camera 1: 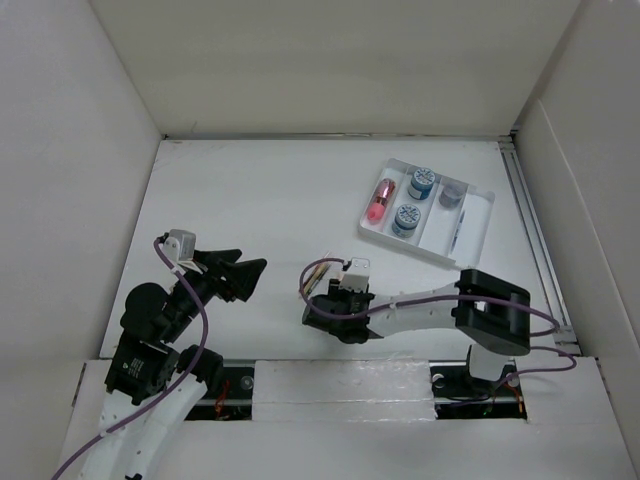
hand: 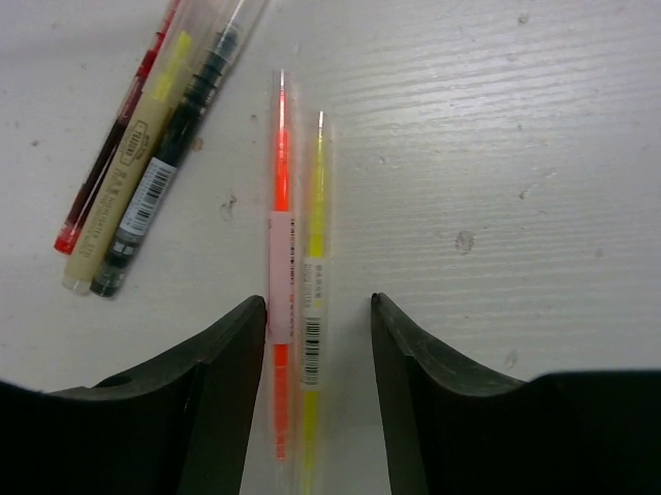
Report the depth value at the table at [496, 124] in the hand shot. About 14.6 centimeters from the camera.
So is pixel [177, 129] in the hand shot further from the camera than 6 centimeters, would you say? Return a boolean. True
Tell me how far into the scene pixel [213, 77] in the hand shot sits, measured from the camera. 15.2 centimeters.
